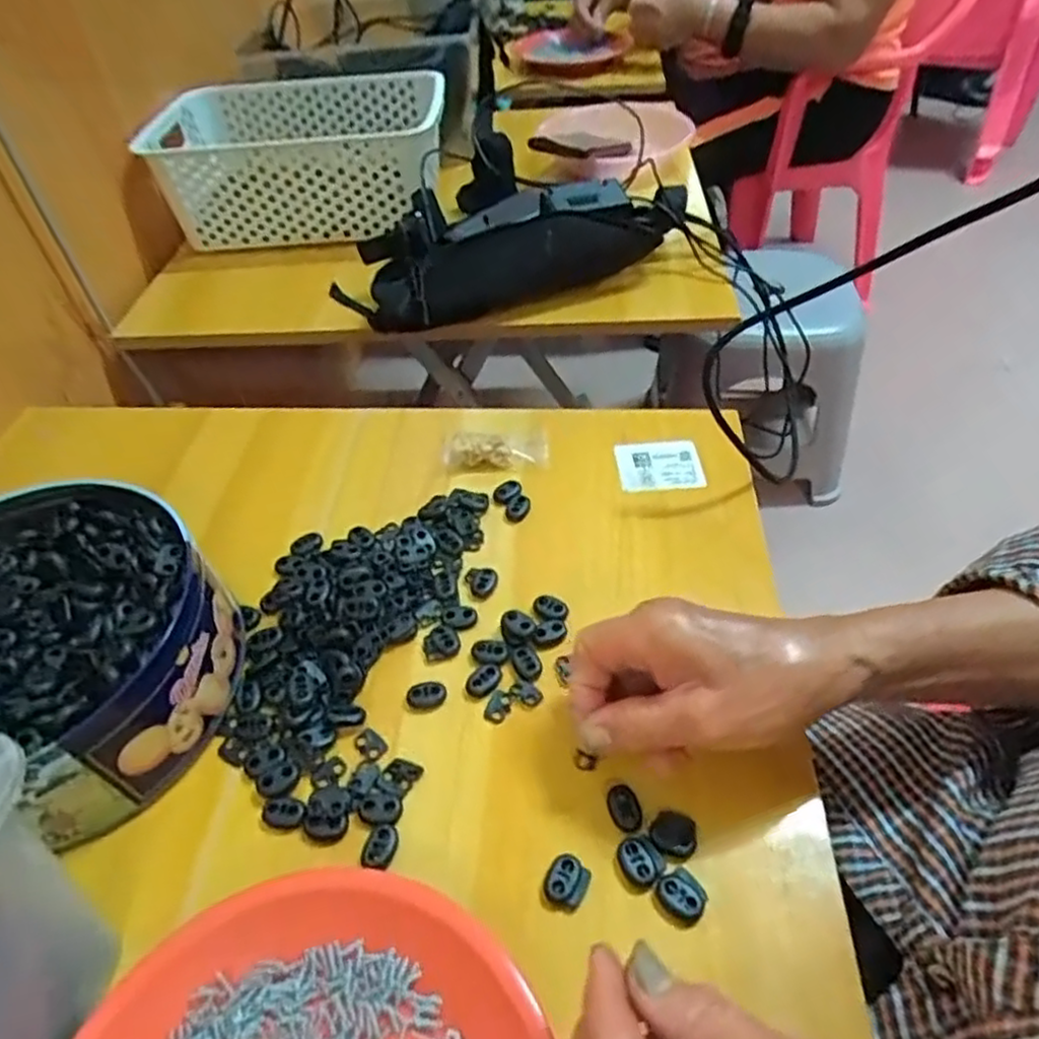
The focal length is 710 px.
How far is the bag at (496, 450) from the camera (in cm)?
52.1
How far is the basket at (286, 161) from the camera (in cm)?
85.3
